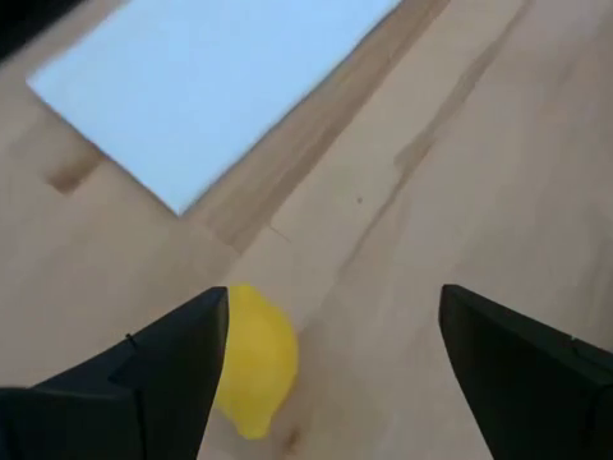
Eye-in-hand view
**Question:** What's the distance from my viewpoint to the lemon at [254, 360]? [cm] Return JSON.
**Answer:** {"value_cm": 16.1}

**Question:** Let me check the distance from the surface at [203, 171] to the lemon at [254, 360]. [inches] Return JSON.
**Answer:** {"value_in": 4.3}

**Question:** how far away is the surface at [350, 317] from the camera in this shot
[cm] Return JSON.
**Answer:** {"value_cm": 20.8}

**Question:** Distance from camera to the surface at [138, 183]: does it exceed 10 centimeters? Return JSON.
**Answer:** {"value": true}

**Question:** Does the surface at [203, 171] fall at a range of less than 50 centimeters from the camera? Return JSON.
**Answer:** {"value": true}

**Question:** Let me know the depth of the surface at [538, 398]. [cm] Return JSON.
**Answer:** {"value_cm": 7.0}

